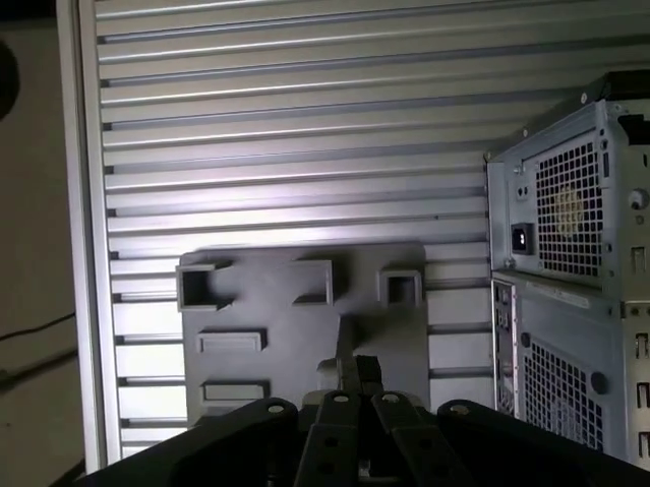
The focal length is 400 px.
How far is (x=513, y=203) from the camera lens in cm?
32.0

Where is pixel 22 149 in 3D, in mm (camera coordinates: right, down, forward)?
(-910, -281, 1201)

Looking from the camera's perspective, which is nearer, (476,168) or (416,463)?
(416,463)

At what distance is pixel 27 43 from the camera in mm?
1190

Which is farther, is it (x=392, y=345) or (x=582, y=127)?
(x=392, y=345)

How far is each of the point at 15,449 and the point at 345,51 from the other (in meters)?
1.559

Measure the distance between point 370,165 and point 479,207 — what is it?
0.329 ft

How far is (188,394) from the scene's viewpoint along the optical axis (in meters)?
0.360

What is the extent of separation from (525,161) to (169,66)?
0.313m

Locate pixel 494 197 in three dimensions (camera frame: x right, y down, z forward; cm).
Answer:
(14.2, -3.8, 33.4)

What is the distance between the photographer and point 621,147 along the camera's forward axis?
175 millimetres

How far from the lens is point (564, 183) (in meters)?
0.242

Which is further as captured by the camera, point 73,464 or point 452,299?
point 73,464

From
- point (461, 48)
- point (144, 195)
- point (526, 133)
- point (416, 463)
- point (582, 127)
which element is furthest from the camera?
point (144, 195)

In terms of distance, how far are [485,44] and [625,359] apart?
275mm

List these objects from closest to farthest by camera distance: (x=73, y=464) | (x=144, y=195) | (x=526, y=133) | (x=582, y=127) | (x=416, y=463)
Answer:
(x=416, y=463) → (x=582, y=127) → (x=526, y=133) → (x=144, y=195) → (x=73, y=464)

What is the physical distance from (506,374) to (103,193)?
38.3 cm

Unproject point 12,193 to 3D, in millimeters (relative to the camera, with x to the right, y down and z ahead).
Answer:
(-948, -151, 1209)

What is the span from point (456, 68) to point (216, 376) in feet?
1.118

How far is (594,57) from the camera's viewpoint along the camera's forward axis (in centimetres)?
33.3

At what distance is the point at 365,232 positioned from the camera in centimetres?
35.2

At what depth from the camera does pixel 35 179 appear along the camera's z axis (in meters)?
1.201

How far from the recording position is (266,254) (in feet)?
1.162
